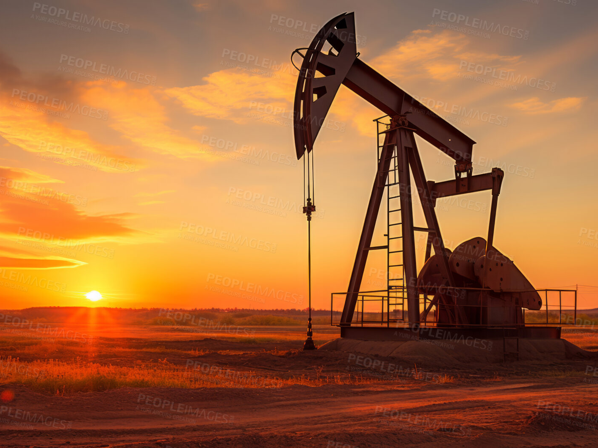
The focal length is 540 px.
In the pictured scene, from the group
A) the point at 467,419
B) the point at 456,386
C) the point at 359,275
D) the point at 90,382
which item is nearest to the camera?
the point at 467,419

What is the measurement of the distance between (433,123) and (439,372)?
26.3 feet

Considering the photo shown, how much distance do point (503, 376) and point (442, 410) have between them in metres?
5.95

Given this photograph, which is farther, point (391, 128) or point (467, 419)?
point (391, 128)

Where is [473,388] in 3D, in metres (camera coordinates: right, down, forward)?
(3.53, 3.34, 11.24)

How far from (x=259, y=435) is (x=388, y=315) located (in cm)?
953

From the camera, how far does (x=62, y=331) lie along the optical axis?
4312 centimetres

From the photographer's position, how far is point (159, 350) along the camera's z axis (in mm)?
22154

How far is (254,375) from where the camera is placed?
1296 centimetres

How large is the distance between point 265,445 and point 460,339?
10.9 m

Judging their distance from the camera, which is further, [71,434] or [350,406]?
[350,406]

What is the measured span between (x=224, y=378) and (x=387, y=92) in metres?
9.70

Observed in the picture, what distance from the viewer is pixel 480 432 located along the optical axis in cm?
680

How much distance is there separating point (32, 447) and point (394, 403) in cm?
563

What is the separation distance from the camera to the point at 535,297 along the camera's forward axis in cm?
1737

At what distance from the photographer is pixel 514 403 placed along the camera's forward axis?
918 cm

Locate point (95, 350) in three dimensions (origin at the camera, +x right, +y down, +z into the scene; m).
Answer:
(-8.01, 4.99, 20.72)

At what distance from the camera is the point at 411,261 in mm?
15487

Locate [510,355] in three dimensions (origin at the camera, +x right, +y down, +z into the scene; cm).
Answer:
(615, 385, 1625)

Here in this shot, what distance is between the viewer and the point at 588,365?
16.4 metres

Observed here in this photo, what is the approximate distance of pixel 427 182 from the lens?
18.5 metres

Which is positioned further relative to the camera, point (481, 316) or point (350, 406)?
point (481, 316)

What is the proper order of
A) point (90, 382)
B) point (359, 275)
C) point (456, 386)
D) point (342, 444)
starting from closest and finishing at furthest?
point (342, 444), point (90, 382), point (456, 386), point (359, 275)
